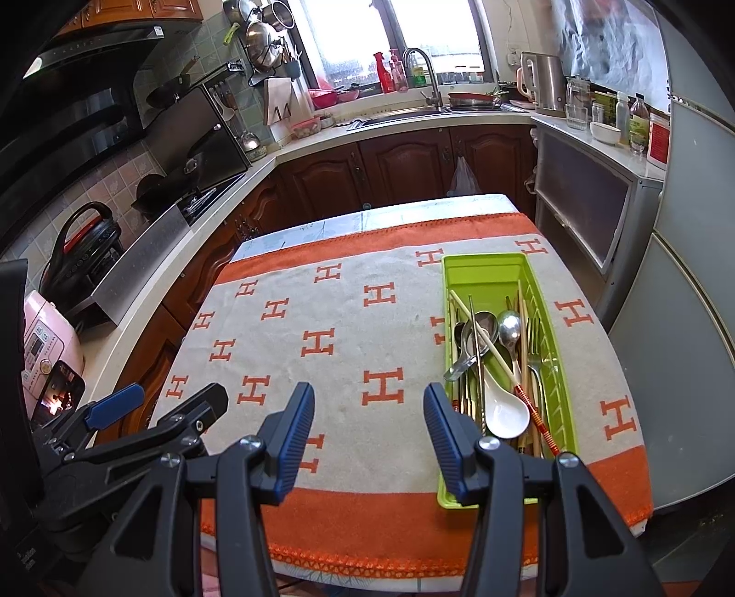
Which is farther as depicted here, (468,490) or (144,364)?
(144,364)

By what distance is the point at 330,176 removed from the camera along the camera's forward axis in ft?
3.480

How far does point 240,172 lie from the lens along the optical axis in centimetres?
95.6

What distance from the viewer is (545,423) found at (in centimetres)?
21.6

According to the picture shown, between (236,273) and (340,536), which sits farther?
(236,273)

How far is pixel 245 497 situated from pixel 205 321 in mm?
511

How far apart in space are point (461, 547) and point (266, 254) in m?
0.611

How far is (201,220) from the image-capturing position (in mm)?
648

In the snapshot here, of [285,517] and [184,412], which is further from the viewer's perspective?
[285,517]

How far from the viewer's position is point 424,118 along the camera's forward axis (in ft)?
2.897

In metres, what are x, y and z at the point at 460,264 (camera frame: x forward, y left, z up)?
(0.358, -0.122, 0.069)

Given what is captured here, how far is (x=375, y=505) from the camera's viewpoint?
0.713 ft

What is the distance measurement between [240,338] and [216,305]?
5.65 inches

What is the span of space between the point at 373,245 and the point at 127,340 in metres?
0.506

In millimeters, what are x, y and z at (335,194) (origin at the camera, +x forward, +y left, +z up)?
(1115, 141, 522)

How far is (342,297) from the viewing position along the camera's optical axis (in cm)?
42.2

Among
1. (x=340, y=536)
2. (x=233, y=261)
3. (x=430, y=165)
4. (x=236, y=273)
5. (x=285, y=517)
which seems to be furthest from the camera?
(x=430, y=165)

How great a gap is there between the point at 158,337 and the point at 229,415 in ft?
1.048

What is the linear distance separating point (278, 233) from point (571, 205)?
0.924 meters

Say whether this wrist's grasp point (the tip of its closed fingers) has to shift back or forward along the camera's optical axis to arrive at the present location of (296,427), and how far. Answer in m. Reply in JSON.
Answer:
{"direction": "back", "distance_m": 0.037}

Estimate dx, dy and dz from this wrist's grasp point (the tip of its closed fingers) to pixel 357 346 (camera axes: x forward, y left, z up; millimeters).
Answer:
(223, 15, -1)

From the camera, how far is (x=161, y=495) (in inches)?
2.00

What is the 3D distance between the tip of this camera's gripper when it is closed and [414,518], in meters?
0.165

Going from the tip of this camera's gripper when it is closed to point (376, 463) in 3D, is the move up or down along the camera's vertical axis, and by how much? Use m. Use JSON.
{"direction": "down", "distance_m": 0.106}

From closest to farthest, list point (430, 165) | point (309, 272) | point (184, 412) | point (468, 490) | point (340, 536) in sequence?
point (468, 490) → point (184, 412) → point (340, 536) → point (309, 272) → point (430, 165)

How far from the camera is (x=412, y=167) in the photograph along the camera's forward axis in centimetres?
101.2

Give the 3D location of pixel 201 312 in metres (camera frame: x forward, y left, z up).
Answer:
(0.506, 0.344, 0.009)
